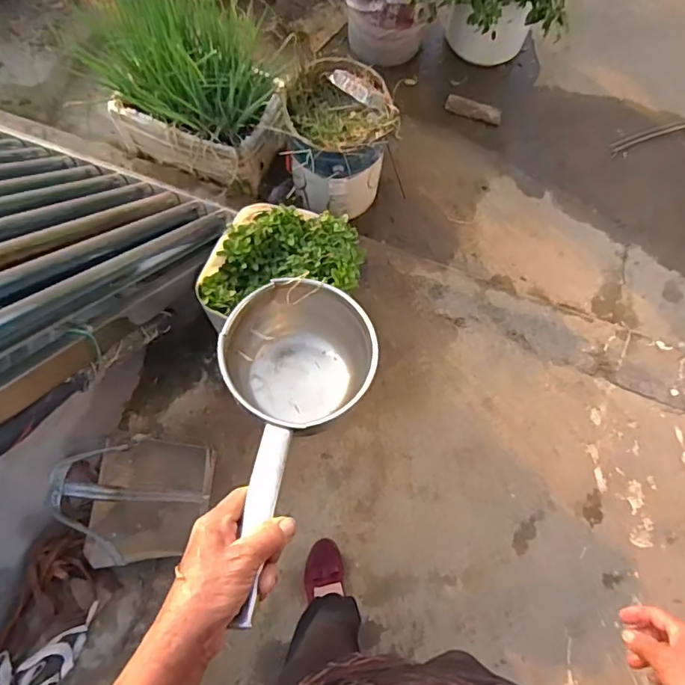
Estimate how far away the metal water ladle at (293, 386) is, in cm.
50.3
